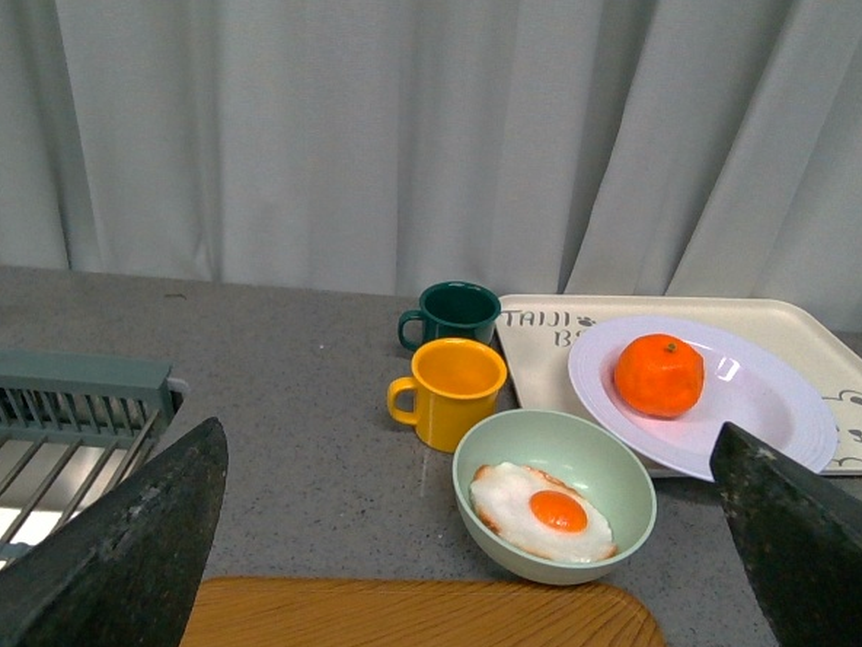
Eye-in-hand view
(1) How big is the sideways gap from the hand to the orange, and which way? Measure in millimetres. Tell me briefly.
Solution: Something like 202 mm to the right.
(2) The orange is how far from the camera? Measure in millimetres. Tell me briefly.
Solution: 493 mm.
